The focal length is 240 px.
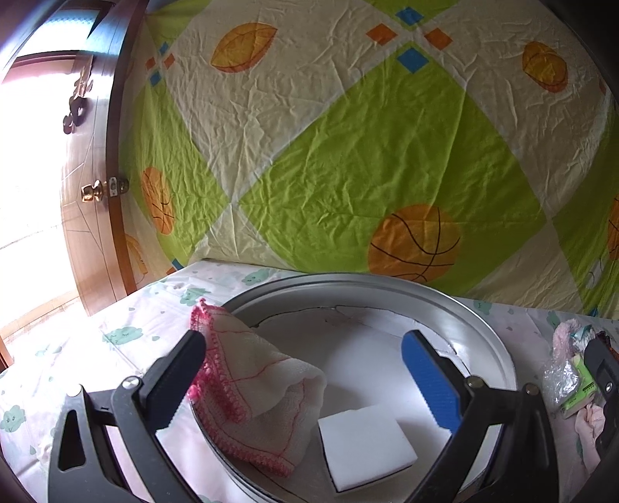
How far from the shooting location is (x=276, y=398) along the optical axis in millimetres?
155

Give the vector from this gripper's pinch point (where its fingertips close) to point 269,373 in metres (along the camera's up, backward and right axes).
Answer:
(-0.050, -0.039, -0.026)

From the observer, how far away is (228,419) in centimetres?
12.6

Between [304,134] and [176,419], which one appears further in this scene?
[304,134]

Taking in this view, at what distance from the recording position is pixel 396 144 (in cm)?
28.1

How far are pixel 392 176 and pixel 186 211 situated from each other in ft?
1.352

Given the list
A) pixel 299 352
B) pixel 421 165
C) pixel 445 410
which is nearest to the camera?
pixel 445 410

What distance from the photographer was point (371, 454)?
0.107m

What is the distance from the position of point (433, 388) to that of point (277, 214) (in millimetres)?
354

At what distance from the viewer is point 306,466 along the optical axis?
0.391ft

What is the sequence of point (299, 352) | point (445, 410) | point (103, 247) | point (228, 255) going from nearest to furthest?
1. point (445, 410)
2. point (299, 352)
3. point (228, 255)
4. point (103, 247)

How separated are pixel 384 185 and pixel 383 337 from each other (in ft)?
0.677

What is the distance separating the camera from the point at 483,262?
306 millimetres

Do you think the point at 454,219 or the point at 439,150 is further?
the point at 454,219

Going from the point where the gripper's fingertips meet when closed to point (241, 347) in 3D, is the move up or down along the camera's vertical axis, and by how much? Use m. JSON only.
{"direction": "down", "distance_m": 0.032}

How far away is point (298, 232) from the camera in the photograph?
0.390 metres

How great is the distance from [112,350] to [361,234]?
1.288 feet

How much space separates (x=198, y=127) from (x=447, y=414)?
0.521 metres

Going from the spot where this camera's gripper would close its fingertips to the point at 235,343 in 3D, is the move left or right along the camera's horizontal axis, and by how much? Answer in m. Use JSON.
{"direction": "left", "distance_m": 0.054}

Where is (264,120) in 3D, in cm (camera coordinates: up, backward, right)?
(23.5, -33.4, -6.3)

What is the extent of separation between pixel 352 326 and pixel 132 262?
0.719 metres

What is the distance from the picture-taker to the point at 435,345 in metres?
0.237

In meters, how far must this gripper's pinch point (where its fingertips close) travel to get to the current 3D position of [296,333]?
0.150

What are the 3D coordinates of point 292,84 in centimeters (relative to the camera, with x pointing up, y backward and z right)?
(28.5, -29.5, -1.6)

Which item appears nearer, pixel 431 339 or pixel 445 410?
pixel 445 410

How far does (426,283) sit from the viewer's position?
14.33 inches

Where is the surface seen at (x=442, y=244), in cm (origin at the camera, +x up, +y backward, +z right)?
(3.1, -31.3, 21.2)
